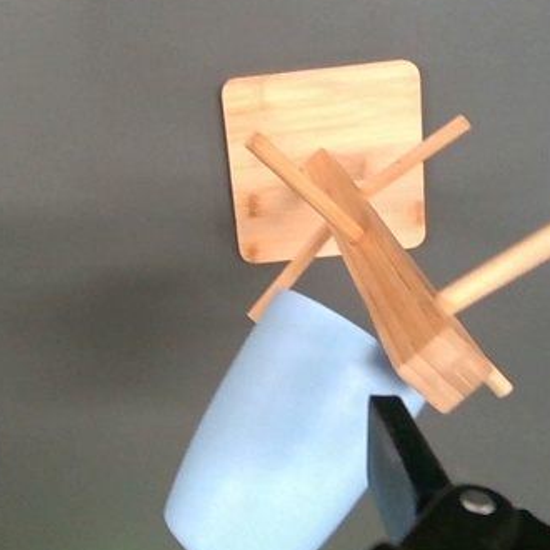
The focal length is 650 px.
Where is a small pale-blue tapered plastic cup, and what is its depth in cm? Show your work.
Location: (272, 475)
Edge pixels: (213, 400), (357, 500)
Apparent size = √((357 - 213)² + (500 - 400)²) = 175 px
Physical size ≈ 6.7 cm
Distance from the camera = focal length · physical size / apparent size = 650 · 6.7 / 175 = 24.9 cm
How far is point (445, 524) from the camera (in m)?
0.100
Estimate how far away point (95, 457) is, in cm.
63.2
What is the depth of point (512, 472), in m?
0.625
